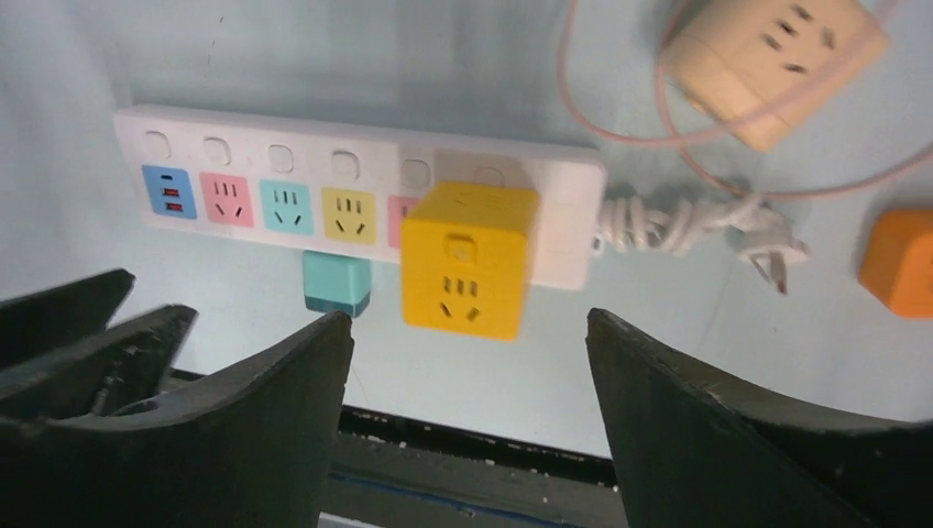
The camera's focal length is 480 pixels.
Counting items across the picture from one side, which side, right or left, should you count from for the yellow cube at column 468, row 228 to be counted before the beige cube plug?
Answer:
Left.
To narrow the gap between the beige cube plug and the teal charger by nudging only the teal charger, which side of the teal charger do you touch, left or right, in the camera's view?
Answer:
Left.
If the frame stays fixed, which way must the picture move to put the white power strip in the centre, left or right?
Answer:
Right.
If an editor dragged the two together until they overlapped, respecting occlusion by depth, which of the beige cube plug or the teal charger would get covered?
Answer:
The teal charger.
Suppose two grippers wait at opposite side edges of the image. Which one, right or left, has the longer reach to the white power strip?
Answer:
Right.
